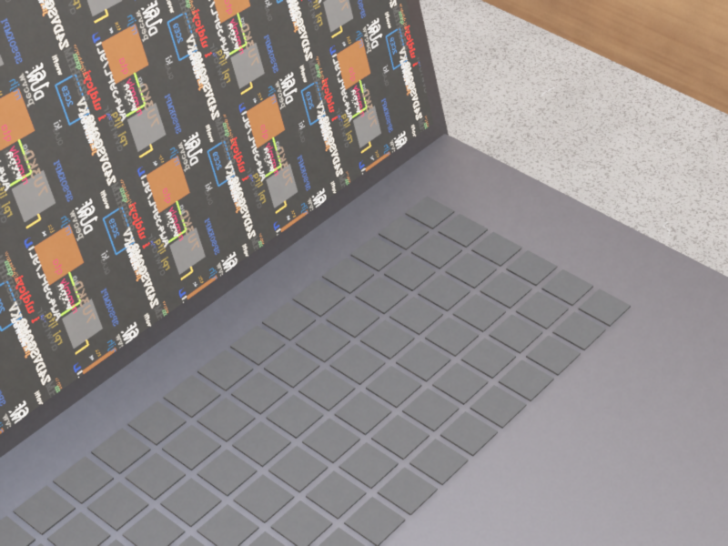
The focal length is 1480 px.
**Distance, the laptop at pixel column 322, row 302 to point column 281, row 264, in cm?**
3.1 cm.

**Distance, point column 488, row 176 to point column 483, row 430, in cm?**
16.1 cm.

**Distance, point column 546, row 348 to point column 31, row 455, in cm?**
21.1 cm.

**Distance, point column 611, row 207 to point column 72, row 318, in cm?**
26.7 cm.

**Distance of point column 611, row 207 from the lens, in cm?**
69.9 cm.

